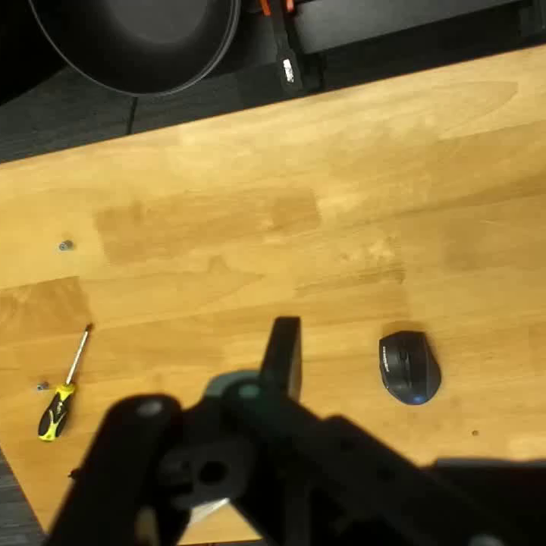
Prompt: To hide the mouse at x=409, y=367, which half of the photo should you cover, the left or right?
Response: Right.

Prompt: A point further along the ray from the yellow-handled screwdriver at x=59, y=409 past the mouse at x=409, y=367 lies on which side of the mouse at x=409, y=367, left or right?
Response: Right.

Prompt: If you stood beside the camera facing the same way as the lens, which side is the black bowl at x=158, y=46 on, right or left?
Response: Left.

